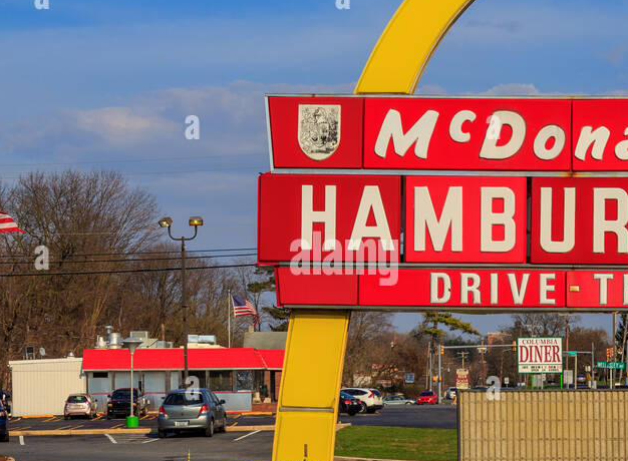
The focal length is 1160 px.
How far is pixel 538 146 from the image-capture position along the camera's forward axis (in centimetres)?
1657

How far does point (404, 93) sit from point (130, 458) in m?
18.9

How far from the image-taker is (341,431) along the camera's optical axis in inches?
1661

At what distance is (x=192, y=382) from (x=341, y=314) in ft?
150

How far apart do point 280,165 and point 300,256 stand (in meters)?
1.31

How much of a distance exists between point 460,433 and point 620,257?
11.1ft

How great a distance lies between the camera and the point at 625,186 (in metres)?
16.6

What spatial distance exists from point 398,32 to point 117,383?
5167 centimetres

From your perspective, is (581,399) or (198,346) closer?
(581,399)

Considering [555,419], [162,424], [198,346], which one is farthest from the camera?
[198,346]

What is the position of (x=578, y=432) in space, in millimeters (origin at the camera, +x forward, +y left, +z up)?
(16426, -3793, -2895)

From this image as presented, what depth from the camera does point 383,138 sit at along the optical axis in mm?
16583

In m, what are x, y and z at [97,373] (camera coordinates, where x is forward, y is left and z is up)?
(66.14, 12.31, -8.15)

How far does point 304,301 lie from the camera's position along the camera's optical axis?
54.2ft

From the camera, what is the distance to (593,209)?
54.2 feet

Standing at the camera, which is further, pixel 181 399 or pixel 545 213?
pixel 181 399

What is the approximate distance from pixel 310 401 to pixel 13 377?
52.4 m

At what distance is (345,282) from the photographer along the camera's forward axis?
16528 mm

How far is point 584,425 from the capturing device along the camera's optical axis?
1641 cm

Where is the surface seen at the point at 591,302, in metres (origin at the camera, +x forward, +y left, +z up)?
(16.42, -3.95, -1.02)

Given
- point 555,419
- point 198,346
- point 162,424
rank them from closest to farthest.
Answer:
1. point 555,419
2. point 162,424
3. point 198,346

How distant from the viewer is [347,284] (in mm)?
16541

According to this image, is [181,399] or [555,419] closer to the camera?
[555,419]
